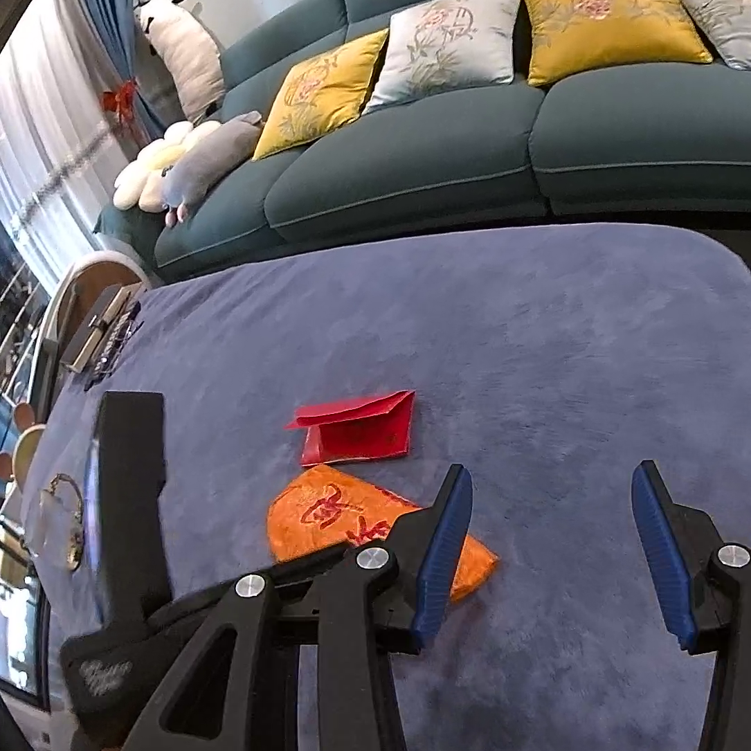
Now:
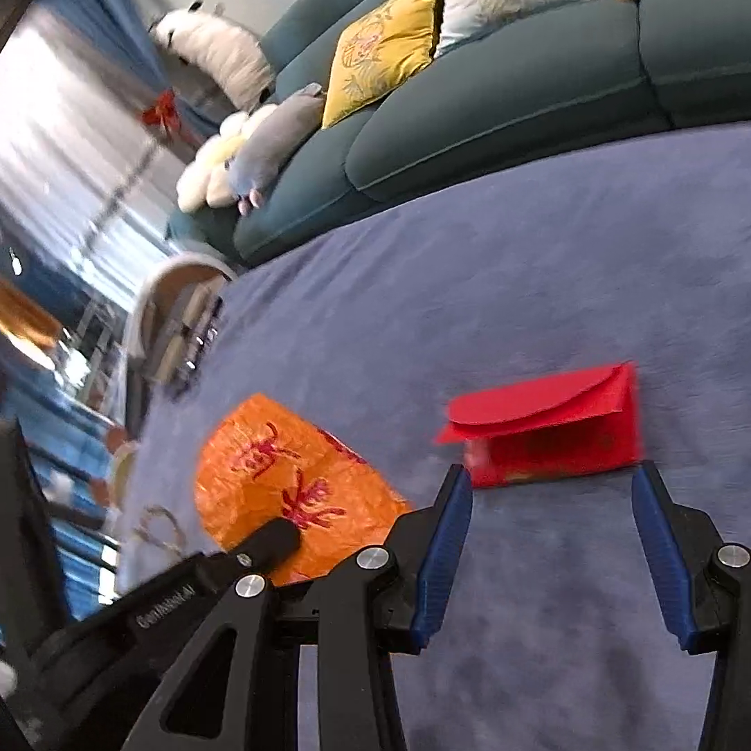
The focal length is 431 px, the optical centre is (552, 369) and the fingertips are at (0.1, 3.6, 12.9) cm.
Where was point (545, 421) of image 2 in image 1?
[350, 419]
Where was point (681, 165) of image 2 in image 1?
[492, 255]
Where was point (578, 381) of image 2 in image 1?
[378, 396]
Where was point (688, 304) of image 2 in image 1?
[462, 356]
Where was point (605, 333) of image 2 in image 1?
[405, 371]
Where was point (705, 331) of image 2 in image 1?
[468, 376]
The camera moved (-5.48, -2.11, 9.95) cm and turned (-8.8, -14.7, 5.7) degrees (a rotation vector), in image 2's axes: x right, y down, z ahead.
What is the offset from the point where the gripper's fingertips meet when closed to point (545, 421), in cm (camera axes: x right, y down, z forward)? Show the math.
Same point in image 1: (350, 419)
Lens distortion: too large to triangulate
Depth ≈ 17.9 cm
Right of the camera = (x − centre x) × depth / focal length = (545 − 552) × 17.9 / 431 = -0.3 cm
Down from the camera = (y − centre y) × depth / focal length = (421 − 369) × 17.9 / 431 = 2.2 cm
From the fingertips = (right, down, depth) − fingertips = (-0.3, 2.2, 17.9) − (0.1, 3.6, 12.9) = (-0.4, -1.4, 5.0) cm
Between the fingers? no
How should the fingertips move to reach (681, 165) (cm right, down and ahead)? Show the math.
Same point in image 1: (492, 255)
Lens distortion: too large to triangulate
Depth ≈ 25.2 cm
Right of the camera ≈ 8.5 cm
Down from the camera ≈ -13.5 cm
From the fingertips = (right, down, depth) − fingertips = (8.5, -13.5, 25.2) − (0.1, 3.6, 12.9) = (8.4, -17.1, 12.3) cm
Between the fingers? no
